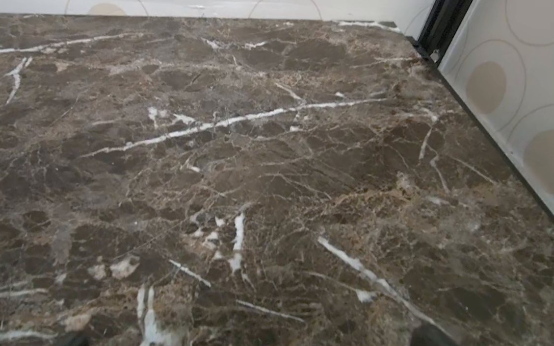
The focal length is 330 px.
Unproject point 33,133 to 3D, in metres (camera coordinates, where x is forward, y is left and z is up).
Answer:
(0.249, 0.196, 0.030)

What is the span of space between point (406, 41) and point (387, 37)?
2.3 centimetres

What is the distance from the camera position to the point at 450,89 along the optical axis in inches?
14.84

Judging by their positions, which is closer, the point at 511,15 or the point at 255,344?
the point at 255,344

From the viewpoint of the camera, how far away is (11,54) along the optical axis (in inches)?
12.08

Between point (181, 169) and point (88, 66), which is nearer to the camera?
point (181, 169)

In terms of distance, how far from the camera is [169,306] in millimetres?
185

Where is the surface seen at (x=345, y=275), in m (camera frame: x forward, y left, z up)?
(0.212, -0.041, -0.059)

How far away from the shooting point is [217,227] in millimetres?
220

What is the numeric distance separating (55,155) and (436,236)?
28.3 centimetres

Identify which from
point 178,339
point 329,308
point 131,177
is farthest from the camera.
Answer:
point 131,177

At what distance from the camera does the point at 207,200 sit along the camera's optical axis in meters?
0.232

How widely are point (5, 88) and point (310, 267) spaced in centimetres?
30.2

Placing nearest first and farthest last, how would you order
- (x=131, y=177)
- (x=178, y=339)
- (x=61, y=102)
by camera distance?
(x=178, y=339)
(x=131, y=177)
(x=61, y=102)

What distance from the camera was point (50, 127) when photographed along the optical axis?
255 millimetres

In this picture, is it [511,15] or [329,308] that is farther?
[511,15]

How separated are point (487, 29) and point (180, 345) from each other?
44.7cm

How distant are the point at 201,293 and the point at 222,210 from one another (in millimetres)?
55

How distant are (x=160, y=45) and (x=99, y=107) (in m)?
0.109

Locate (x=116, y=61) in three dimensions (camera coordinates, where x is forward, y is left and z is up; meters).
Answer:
(0.321, 0.165, 0.107)

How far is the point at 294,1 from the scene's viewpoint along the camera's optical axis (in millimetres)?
412

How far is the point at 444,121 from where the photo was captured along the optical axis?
0.323 meters

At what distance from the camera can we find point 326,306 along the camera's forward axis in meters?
0.198
